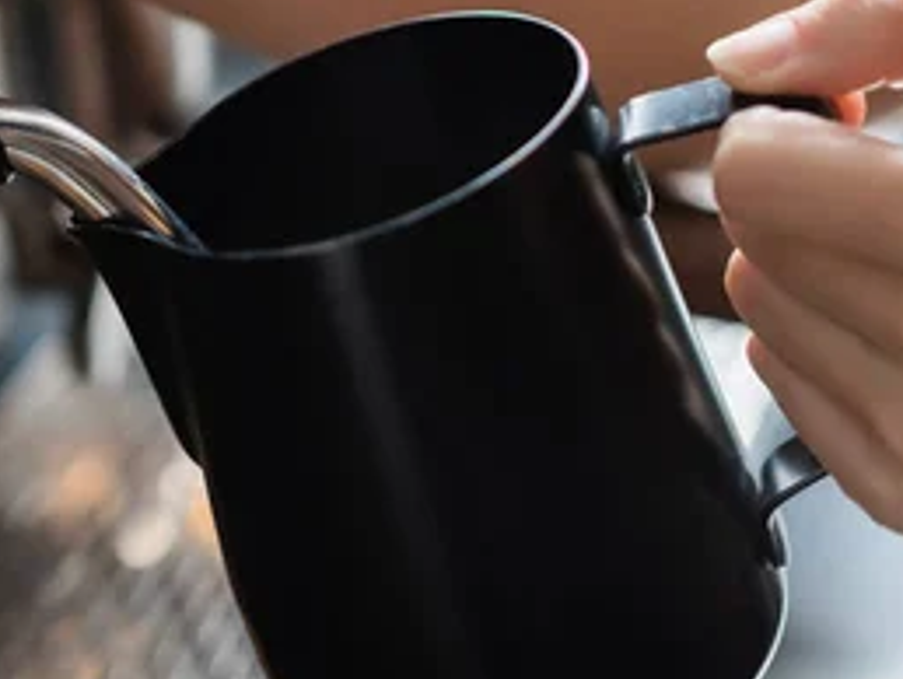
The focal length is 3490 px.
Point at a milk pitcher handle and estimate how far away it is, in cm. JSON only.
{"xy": [705, 120], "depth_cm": 62.3}
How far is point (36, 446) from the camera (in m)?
0.916
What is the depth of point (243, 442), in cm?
62.2
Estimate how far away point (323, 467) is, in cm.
61.7
